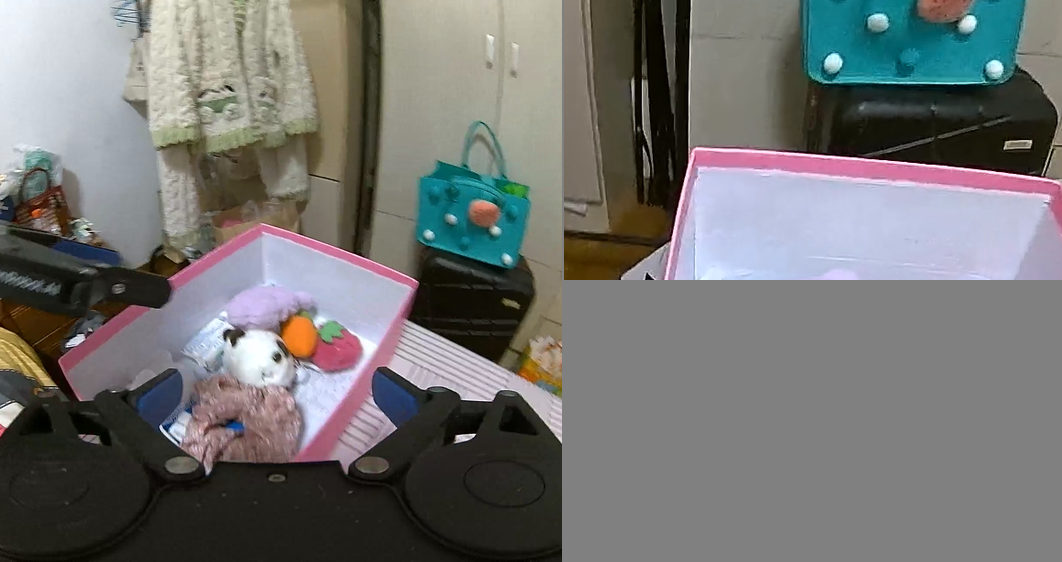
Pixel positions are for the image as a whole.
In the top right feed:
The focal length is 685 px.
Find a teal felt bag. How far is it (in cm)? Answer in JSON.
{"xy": [916, 6], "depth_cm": 82.6}
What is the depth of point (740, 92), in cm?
108.5
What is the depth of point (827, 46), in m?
0.863
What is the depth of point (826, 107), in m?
0.925
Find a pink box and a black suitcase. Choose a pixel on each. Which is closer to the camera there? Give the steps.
Pink box: at (870, 171), depth ~ 35.7 cm
Black suitcase: at (930, 116), depth ~ 91.3 cm
Compare the depths: 35.7 < 91.3
Closer: pink box
